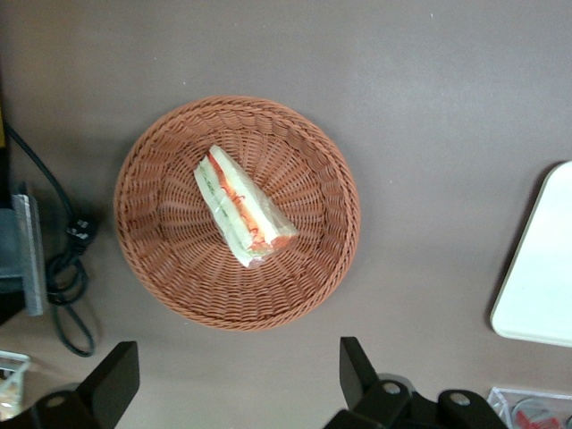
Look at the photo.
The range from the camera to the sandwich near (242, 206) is 37.2 centimetres.
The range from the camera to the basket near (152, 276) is 42.9 centimetres.
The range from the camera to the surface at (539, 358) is 52.8 centimetres.
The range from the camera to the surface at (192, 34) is 40.7 centimetres.
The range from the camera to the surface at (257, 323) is 44.9 centimetres.
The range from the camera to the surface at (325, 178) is 42.5 centimetres.
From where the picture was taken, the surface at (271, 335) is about 51.4 centimetres away.
